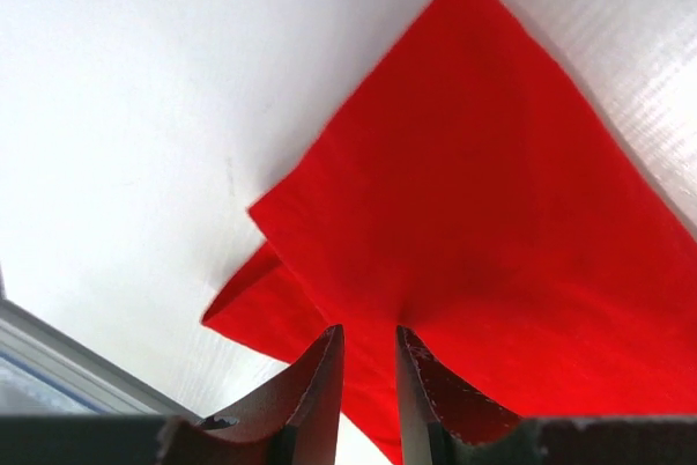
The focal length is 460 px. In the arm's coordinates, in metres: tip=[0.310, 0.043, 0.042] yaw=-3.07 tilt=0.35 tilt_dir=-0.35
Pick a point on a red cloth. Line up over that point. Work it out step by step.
Red cloth: at (466, 207)
Where the gripper would land: (371, 302)
Offset right in the picture ≈ 0.026 m
Offset up in the picture ≈ 0.041 m
Picture right, in the arm's axes = (cos(yaw), sin(yaw)) = (cos(-3.07), sin(-3.07)) = (-0.997, -0.072)
Picture up, in the arm's axes = (-sin(yaw), cos(yaw)) = (0.072, -0.997)
Move = offset right * picture right + offset up * picture up = 0.026 * (-0.997, -0.072) + 0.041 * (0.072, -0.997) = (-0.023, -0.043) m
New position = tip + move = (0.310, 0.043) + (-0.023, -0.043) = (0.287, 0.000) m
Distance to move = sqrt((-0.023)^2 + (-0.043)^2) = 0.049 m
Lined up before moving (within 0.02 m)? 0.049 >= 0.02, so no
